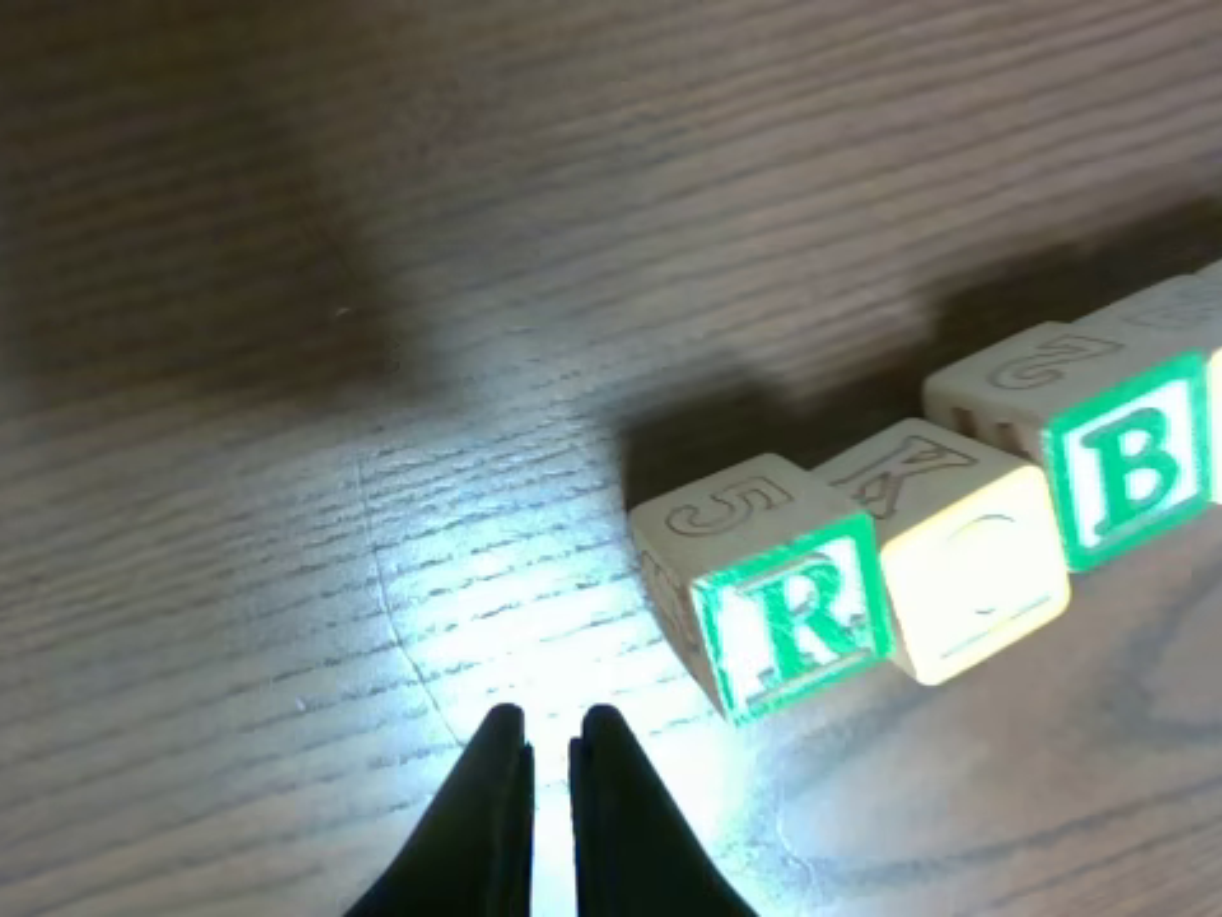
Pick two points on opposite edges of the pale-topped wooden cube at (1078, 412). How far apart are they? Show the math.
True size ≈ 4.2 cm
Edge pixels: (1035, 326), (1142, 540)
Apparent size = √((1142 − 1035)² + (540 − 326)²) = 239 px
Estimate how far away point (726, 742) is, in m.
0.168
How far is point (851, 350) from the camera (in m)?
0.148
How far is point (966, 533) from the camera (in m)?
0.129
